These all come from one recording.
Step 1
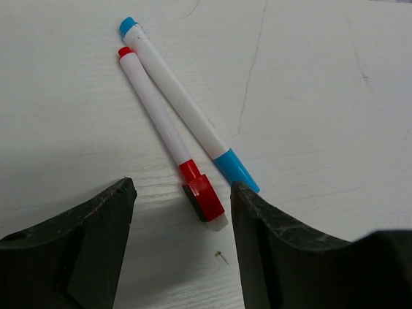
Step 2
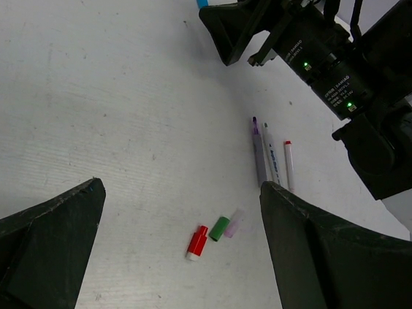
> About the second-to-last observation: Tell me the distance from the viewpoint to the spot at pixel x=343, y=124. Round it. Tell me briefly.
0.21 meters or so.
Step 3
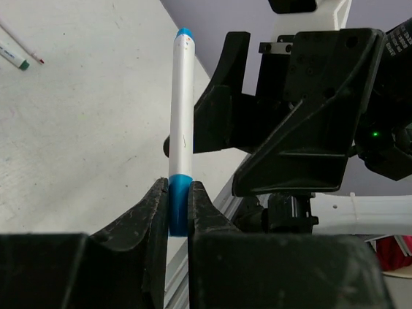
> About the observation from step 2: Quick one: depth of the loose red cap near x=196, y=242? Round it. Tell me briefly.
Somewhere near 0.33 meters.
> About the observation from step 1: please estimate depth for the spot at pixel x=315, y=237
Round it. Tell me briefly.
Maybe 0.08 meters.
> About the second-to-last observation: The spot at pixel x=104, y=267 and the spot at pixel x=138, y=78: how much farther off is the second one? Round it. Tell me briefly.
The gap is 0.04 meters.
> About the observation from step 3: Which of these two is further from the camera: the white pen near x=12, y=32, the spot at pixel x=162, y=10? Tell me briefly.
The spot at pixel x=162, y=10 is the more distant one.
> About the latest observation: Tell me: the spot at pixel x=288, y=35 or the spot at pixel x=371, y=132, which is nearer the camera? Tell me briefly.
That's the spot at pixel x=288, y=35.
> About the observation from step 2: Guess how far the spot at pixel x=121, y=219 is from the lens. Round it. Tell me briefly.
It's 0.29 meters away.
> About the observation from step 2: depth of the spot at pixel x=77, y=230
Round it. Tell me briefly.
Somewhere near 0.12 meters.
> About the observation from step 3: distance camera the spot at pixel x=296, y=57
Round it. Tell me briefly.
I'd estimate 0.21 meters.
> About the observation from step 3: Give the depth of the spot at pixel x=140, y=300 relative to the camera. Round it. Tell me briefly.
Somewhere near 0.06 meters.
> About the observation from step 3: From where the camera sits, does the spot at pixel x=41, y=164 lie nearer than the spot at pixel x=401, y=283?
Yep
